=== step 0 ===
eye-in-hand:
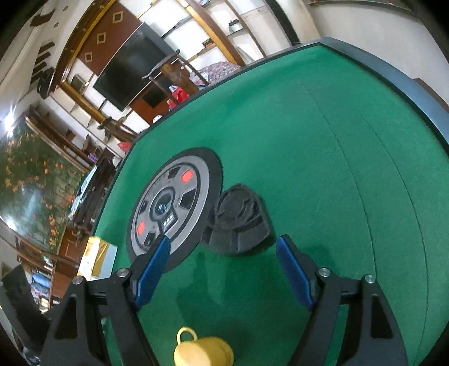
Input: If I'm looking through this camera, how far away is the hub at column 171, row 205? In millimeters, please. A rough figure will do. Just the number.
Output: 261
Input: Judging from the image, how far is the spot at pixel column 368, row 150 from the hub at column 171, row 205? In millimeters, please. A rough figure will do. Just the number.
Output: 271
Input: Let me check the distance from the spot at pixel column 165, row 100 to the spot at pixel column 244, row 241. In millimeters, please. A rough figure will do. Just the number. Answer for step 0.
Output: 2485
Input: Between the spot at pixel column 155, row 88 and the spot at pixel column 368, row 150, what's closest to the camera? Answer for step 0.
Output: spot at pixel column 368, row 150
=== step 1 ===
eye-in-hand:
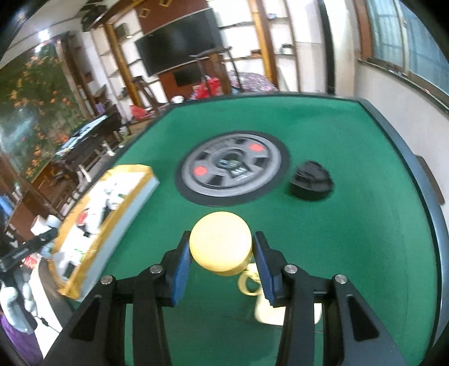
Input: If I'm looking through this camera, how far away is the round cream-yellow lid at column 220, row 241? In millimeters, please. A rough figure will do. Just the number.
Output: 105
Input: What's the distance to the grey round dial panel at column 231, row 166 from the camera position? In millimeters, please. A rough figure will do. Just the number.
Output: 338
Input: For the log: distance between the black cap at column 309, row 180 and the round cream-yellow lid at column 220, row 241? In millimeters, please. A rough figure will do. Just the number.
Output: 187
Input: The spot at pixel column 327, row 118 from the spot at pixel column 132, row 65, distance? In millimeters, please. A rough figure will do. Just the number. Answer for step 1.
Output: 2993
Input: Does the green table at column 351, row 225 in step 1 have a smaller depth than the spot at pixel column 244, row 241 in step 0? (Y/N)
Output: N
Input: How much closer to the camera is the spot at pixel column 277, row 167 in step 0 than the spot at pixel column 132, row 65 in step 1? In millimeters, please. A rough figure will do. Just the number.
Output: 1790
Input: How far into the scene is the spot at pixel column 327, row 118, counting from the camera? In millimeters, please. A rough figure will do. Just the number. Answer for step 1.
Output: 399
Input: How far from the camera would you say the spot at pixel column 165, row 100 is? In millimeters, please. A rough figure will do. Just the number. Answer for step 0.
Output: 2093
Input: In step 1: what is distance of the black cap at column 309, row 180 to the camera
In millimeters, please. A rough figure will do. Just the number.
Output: 233
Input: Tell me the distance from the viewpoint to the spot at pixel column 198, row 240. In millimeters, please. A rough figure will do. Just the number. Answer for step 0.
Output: 194
